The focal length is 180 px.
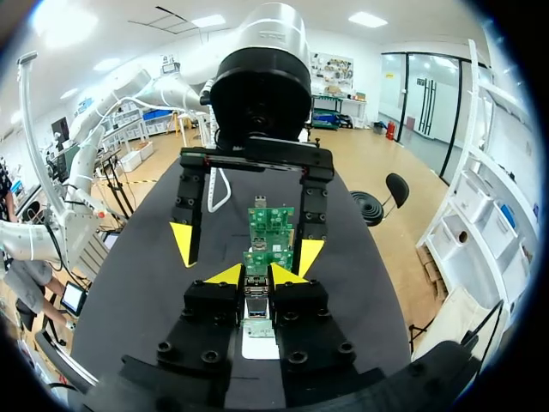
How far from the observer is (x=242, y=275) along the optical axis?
0.106 metres

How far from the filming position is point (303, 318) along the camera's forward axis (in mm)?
64

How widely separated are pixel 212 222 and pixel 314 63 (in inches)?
175.52

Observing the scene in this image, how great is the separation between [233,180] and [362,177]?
198.3 cm

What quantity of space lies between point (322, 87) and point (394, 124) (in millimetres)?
1960

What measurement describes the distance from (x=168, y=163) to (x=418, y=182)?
12.417 feet

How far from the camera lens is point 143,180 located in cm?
216.8

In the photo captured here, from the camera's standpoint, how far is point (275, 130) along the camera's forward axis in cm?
13.1

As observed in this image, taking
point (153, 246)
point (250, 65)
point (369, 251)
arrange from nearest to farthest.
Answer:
point (250, 65), point (369, 251), point (153, 246)

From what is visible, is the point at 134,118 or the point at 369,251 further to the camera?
the point at 134,118

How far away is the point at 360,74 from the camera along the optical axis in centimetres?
321.9

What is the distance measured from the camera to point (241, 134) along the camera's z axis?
0.464ft

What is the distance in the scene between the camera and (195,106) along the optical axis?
36.7cm

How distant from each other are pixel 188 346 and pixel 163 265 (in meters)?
0.358

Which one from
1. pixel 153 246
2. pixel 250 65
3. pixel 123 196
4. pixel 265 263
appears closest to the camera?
pixel 250 65

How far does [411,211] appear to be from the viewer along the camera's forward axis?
4.893 ft

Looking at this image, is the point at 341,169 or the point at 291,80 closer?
the point at 291,80

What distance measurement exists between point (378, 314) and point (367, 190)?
1.880 meters

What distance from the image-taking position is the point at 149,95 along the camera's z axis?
0.377 meters

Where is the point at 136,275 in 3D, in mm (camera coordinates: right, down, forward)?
(-283, 168, 306)

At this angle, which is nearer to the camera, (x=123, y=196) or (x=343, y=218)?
(x=343, y=218)

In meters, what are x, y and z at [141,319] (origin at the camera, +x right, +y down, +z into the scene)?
(-0.229, 0.224, 0.227)

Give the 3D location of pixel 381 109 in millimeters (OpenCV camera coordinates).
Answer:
(3184, -2483, 3704)
